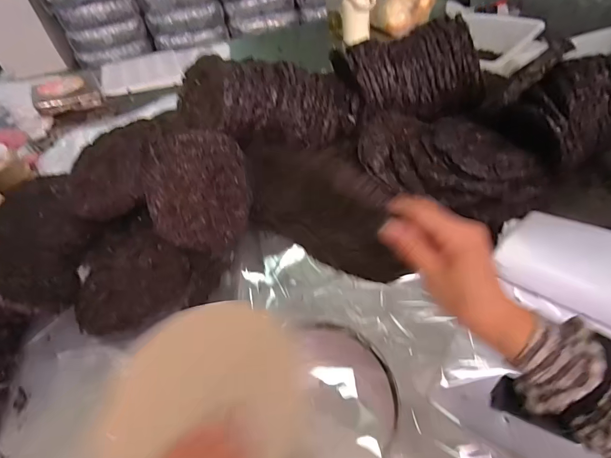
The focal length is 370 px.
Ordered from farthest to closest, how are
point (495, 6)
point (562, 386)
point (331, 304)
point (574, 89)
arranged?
point (495, 6), point (574, 89), point (331, 304), point (562, 386)

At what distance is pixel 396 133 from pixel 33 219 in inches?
28.92

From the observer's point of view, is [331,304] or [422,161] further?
[422,161]

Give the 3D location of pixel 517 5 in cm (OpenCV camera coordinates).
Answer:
(76.6, -80.2, 132.0)

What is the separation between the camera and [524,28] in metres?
1.116

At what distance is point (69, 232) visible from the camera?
75.2 cm

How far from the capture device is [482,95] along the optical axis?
0.766 m

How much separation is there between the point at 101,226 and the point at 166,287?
28.5 cm

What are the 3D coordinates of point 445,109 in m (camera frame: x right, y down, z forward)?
(0.305, -0.257, 0.794)

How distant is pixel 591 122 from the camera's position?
676 millimetres

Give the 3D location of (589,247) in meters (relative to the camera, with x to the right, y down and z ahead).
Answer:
(0.471, 0.031, 0.589)

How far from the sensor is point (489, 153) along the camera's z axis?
653mm

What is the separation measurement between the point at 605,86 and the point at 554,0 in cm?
83.5

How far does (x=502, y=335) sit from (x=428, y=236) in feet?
0.317

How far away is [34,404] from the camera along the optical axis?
0.530 m

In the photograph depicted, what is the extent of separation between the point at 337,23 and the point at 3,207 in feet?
4.292

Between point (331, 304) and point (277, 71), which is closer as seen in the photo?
point (331, 304)

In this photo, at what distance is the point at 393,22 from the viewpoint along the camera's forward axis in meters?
1.409

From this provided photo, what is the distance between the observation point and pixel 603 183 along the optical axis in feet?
2.404

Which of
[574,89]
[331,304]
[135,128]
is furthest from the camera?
[135,128]

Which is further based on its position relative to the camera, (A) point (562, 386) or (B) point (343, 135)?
(B) point (343, 135)

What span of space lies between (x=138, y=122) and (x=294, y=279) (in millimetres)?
495

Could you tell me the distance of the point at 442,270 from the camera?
0.977 ft
